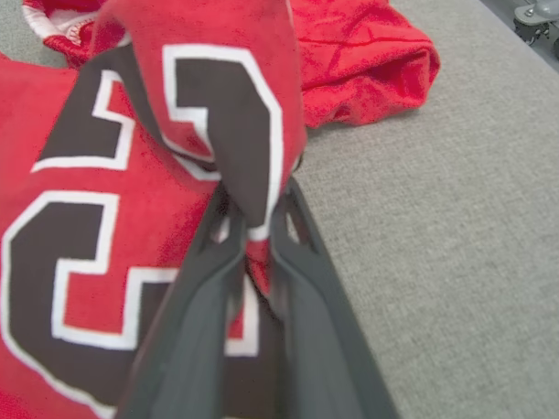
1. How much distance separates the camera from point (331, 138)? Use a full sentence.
The picture puts point (331, 138) at a depth of 19.8 cm.
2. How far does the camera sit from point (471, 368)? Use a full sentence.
From the lens, point (471, 368) is about 15.6 cm away.
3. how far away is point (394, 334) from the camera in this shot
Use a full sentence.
Point (394, 334) lies at roughly 15.8 cm from the camera.
